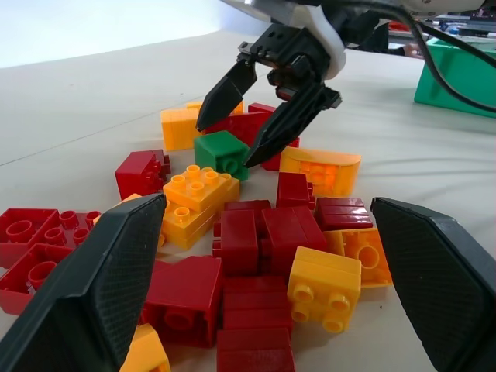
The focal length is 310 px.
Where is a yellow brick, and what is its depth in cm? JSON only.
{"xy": [324, 279], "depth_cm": 13.3}
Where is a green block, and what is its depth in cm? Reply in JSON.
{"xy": [219, 151], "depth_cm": 23.7}
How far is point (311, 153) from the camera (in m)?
0.23
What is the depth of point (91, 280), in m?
0.06
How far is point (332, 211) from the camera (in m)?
0.20
